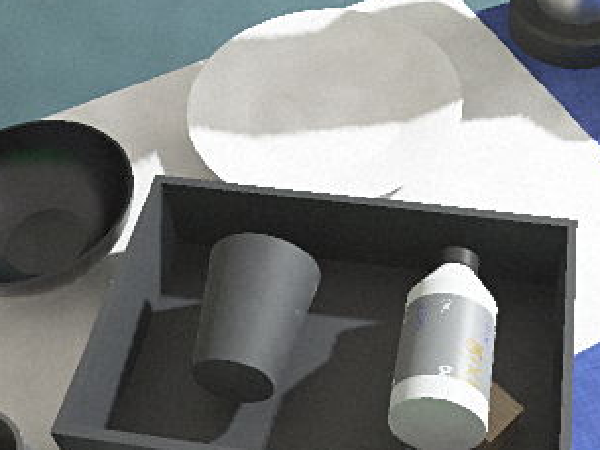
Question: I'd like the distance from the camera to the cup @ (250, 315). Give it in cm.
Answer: 63.8

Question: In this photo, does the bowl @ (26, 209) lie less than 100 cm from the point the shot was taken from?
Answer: Yes

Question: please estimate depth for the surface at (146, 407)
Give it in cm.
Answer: 68.5

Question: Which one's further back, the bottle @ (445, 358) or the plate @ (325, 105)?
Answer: plate

